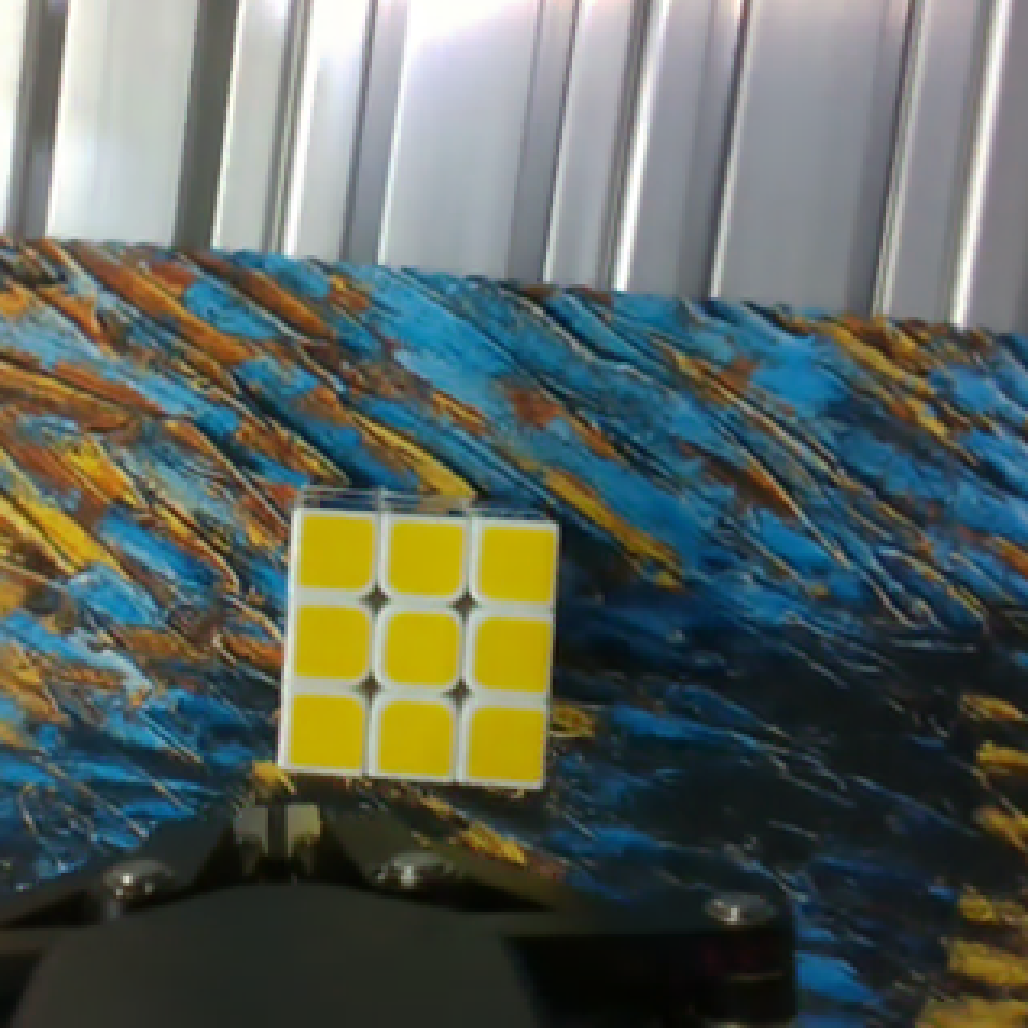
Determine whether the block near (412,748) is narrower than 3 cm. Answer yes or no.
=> Yes
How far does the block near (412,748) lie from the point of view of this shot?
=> 0.336 m from the camera.
